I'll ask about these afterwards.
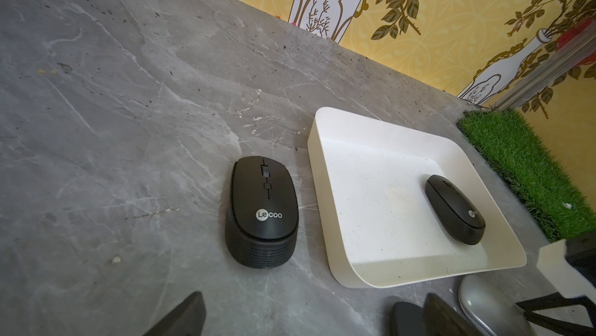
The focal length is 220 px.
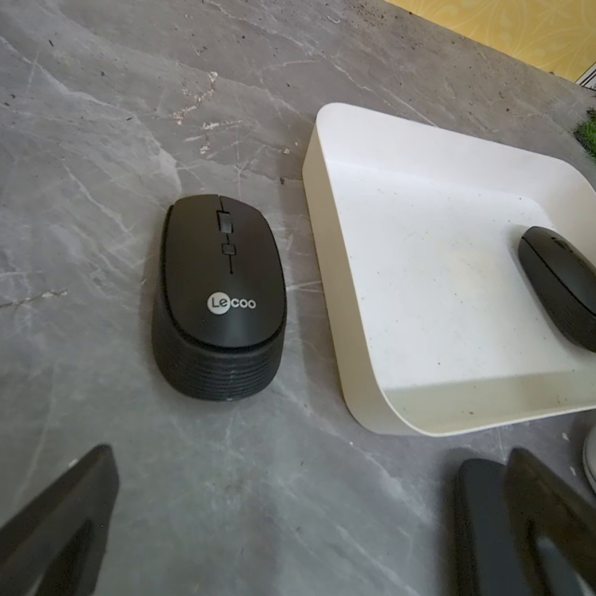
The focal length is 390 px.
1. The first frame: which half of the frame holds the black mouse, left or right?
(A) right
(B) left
(A)
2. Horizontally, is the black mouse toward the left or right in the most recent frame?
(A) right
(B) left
(A)
